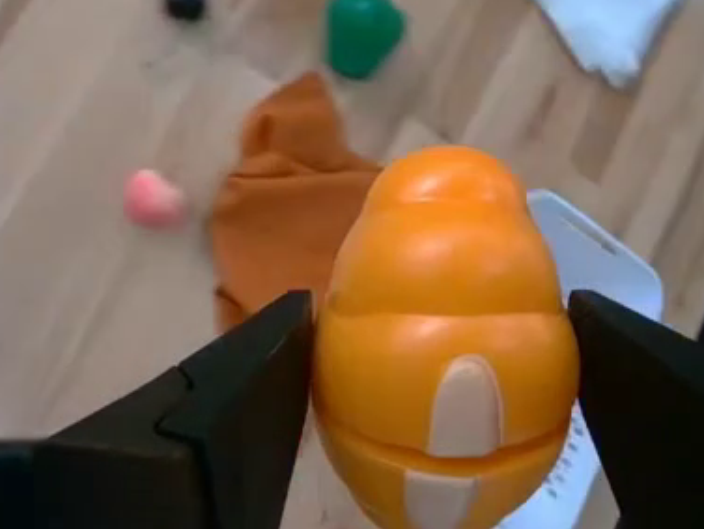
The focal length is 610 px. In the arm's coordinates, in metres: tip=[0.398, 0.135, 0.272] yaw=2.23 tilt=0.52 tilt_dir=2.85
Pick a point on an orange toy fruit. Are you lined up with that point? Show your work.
Orange toy fruit: at (443, 352)
Going straight down, the gripper lands at: (451, 322)
Offset right in the picture: about -0.014 m
Offset up in the picture: about 0.002 m
Picture right, in the arm's axes = (cos(yaw), sin(yaw)) = (cos(2.23), sin(2.23)) = (-0.612, 0.790)
Picture up, in the arm's axes = (-sin(yaw), cos(yaw)) = (-0.790, -0.612)
Move = offset right * picture right + offset up * picture up = -0.014 * (-0.612, 0.790) + 0.002 * (-0.790, -0.612) = (0.007, -0.012) m
Goal = tip + move = (0.398, 0.135) + (0.007, -0.012) = (0.405, 0.123) m
Length of the move = sqrt(0.007^2 + (-0.012)^2) = 0.014 m
Lined up (within 0.02 m)? 0.014 < 0.02, so yes
